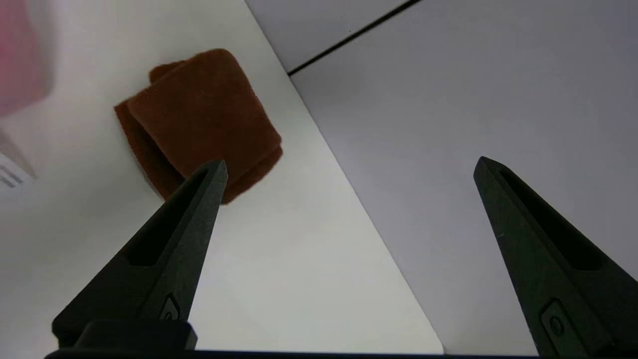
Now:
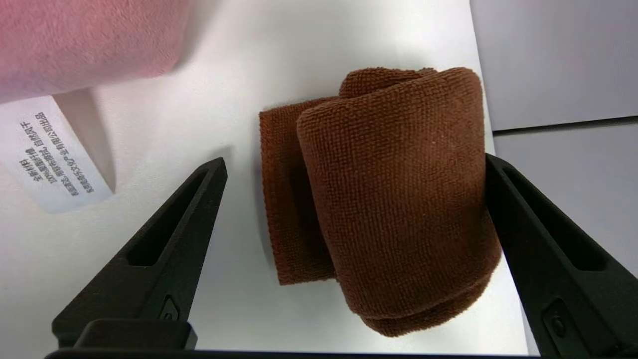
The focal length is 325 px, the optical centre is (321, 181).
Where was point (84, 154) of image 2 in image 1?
[9, 160]
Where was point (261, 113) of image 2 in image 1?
[115, 107]
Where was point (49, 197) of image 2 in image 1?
out of view
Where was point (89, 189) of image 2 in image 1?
[20, 181]
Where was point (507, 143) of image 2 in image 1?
[296, 81]
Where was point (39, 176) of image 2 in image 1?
out of view
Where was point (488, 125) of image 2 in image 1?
[280, 69]
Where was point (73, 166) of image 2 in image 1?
[4, 169]
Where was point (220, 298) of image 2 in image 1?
[134, 224]
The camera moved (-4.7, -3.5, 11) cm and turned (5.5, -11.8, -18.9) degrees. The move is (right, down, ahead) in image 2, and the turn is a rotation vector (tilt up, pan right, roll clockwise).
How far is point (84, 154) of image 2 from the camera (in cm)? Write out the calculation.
In image 1: (9, 160)
Lens distortion: small
Corrected for the turn = (9, 160) rotated by (-5.5, 11.8, 18.9) degrees = (134, 117)
Disparity in x = 134 - 84 = 50 px
Pixels from centre = 134 - 321 = -187 px
Depth = (focal length · move right - pixels from centre · move ahead) / disparity = (325 · (-4.7) - (-187) · 11) / 50 = (-1527.5 - (-2057)) / 50 = 529.5 / 50 = 10.6 cm
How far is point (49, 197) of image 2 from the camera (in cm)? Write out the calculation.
In image 1: out of view, so can't triangulate
Depth by eye ≈ 10.7 cm
